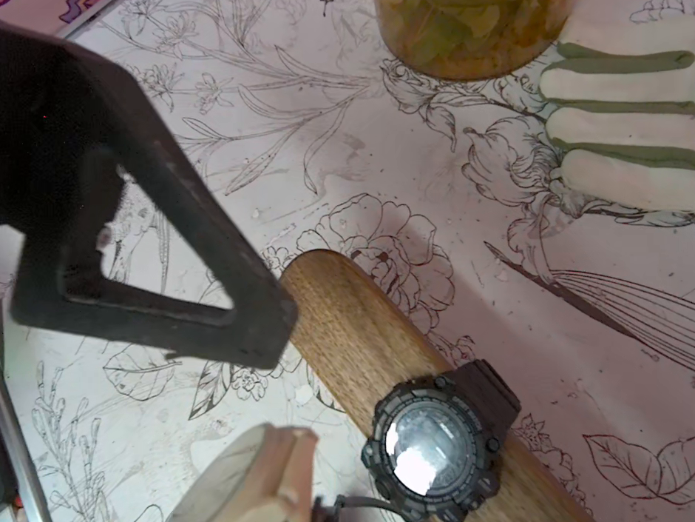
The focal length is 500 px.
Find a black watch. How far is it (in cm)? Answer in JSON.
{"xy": [445, 420], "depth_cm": 20.3}
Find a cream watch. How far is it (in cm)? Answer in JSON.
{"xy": [268, 500], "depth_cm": 8.0}
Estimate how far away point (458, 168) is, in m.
0.35
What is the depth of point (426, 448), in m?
0.20
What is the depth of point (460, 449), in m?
0.20
